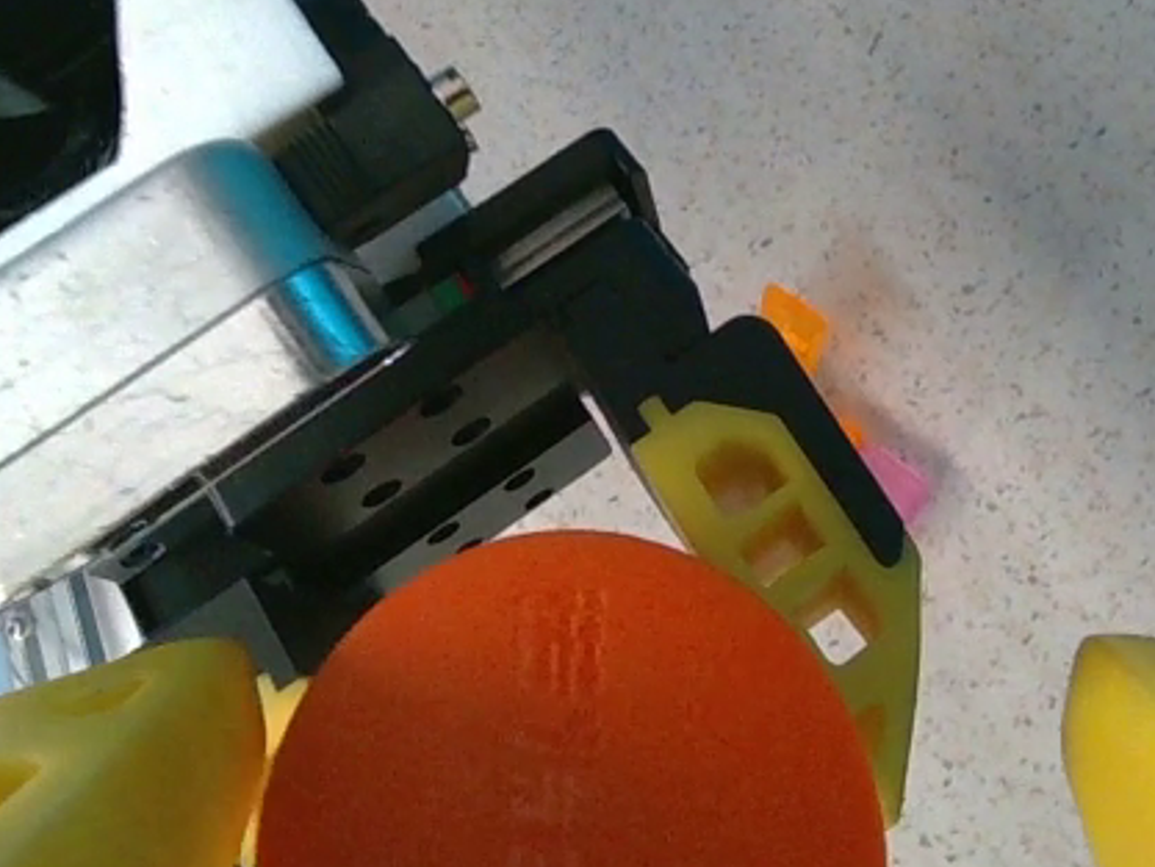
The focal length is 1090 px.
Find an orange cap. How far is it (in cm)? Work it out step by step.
Position in the image: (574, 740)
Endpoints: (286, 736), (857, 736)
Span in pixels = 857 - 286 = 571 px
Actual span ≈ 4.4 cm
Distance = focal length × actual span / span in pixels = 1090 × 4.4 / 571 = 8.4 cm
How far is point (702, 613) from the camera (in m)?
0.087
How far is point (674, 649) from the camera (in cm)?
8.5
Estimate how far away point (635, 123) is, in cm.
50.1
